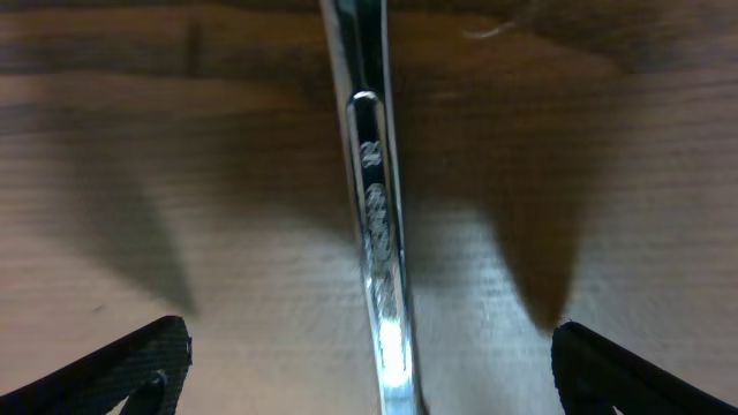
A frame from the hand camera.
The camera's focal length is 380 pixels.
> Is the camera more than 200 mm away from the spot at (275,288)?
no
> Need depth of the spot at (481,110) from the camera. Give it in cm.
7.5 cm
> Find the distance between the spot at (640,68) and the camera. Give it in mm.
70 mm
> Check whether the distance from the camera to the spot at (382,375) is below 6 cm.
no
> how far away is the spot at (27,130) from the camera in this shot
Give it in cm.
8.2 cm
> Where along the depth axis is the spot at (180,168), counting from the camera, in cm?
8.4 cm
